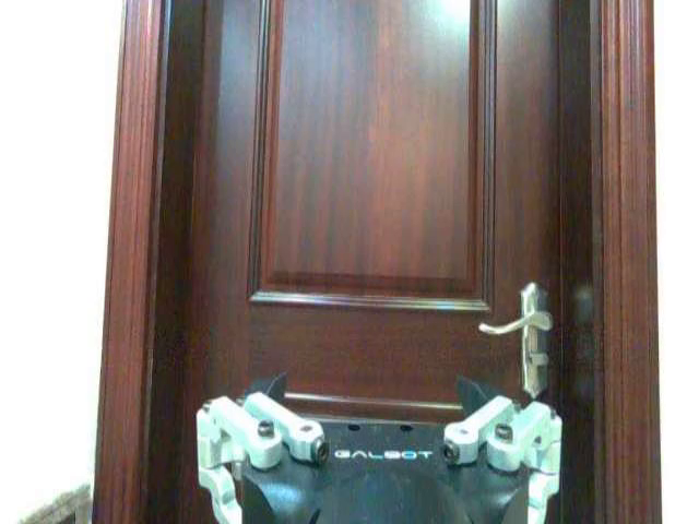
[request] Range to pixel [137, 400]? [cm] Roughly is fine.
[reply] 54 cm
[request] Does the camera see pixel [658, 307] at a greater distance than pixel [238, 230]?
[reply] No
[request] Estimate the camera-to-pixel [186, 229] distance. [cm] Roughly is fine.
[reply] 63 cm
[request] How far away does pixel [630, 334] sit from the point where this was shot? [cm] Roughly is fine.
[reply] 49 cm
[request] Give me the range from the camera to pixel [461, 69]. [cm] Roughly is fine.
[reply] 64 cm
